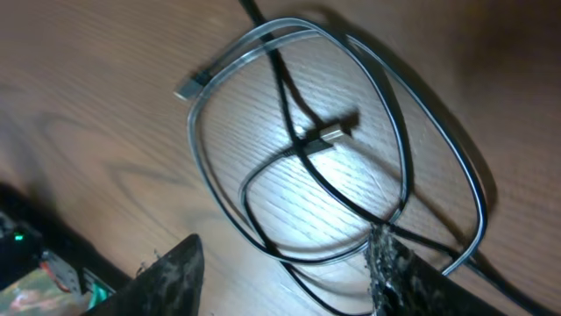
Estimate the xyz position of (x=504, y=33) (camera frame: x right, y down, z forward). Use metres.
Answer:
(0.089, -0.048, 0.110)

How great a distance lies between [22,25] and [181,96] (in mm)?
180

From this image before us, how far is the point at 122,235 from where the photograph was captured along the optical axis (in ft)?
1.047

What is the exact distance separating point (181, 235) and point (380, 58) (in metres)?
0.227

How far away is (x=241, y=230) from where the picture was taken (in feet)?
0.719

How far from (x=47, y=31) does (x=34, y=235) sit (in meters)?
0.293

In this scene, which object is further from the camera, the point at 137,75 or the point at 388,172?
the point at 137,75

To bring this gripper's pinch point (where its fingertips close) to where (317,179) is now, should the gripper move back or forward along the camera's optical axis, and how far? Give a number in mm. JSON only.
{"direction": "forward", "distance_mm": 80}

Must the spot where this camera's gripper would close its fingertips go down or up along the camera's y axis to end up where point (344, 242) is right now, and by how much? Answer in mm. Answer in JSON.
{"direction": "down", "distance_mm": 21}

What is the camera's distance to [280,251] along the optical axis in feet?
0.703

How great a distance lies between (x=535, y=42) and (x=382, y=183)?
0.282ft

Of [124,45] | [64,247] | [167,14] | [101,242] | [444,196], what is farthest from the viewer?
[64,247]

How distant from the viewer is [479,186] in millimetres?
134

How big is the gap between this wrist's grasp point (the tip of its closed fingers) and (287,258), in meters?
0.123

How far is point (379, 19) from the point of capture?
0.416 feet

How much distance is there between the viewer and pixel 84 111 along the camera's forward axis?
0.841 feet

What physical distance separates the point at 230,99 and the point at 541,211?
170 millimetres

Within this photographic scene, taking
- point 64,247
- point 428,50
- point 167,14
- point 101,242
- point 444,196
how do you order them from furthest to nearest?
point 64,247, point 101,242, point 167,14, point 444,196, point 428,50

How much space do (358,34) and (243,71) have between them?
0.069 metres

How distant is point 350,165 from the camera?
162 mm

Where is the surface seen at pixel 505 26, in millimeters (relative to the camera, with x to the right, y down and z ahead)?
(88, -50, 109)

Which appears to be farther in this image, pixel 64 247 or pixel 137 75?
pixel 64 247

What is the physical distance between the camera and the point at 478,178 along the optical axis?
0.442ft

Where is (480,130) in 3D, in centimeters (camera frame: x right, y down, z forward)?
(9.1, -1.2, 12.6)

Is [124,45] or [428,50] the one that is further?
[124,45]

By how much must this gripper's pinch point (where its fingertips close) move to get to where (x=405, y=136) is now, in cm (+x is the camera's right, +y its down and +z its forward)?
(6.4, -4.5, 4.7)

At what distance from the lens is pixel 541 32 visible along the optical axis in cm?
10.6
